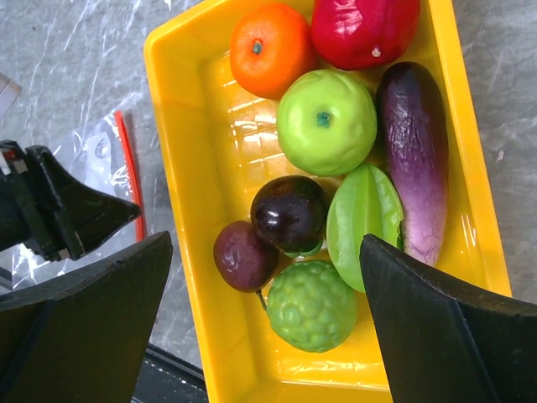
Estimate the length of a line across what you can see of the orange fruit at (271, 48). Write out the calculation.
Actual size ≈ 7.3 cm
Edges: (236, 80), (305, 19)
Size in the image = √((305 − 236)² + (80 − 19)²) = 92 px
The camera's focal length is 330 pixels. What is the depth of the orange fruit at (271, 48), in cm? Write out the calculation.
Depth = focal length × actual size ÷ size in the image = 330 × 7.3 ÷ 92 = 26.2 cm
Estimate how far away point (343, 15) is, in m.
0.212
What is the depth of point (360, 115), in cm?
22.0
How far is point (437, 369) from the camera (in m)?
0.077
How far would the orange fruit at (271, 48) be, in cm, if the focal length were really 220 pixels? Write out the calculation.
Depth = focal length × actual size ÷ size in the image = 220 × 7.3 ÷ 92 = 17.5 cm
